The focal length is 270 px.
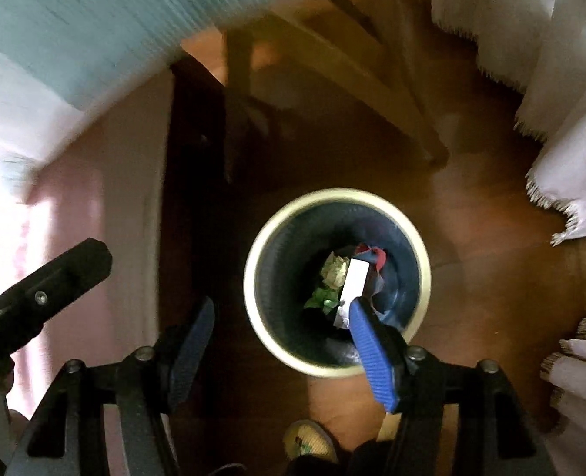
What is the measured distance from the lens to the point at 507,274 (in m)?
0.481

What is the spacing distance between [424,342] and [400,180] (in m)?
0.385

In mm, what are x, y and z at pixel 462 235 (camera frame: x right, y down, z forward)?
(401, -3, 538)

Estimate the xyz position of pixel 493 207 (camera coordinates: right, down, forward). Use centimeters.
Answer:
(49.7, -7.0, 51.6)

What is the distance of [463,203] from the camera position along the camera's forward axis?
1.792 feet

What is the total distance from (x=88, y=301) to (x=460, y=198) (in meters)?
0.748

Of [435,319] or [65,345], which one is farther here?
[435,319]

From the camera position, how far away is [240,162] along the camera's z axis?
0.712 m

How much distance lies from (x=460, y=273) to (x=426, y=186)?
0.225 metres

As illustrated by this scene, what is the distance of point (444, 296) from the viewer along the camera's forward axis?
530 millimetres

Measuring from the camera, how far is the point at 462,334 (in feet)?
1.624

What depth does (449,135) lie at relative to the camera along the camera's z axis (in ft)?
1.840

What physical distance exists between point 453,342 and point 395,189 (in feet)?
1.283

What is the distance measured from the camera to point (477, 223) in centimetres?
52.7

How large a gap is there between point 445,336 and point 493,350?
0.466 feet

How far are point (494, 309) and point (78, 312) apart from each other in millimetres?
784

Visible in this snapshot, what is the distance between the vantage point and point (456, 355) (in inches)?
19.10

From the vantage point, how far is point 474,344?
47.6cm

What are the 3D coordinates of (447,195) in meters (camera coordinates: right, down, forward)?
(0.376, -0.099, 0.562)
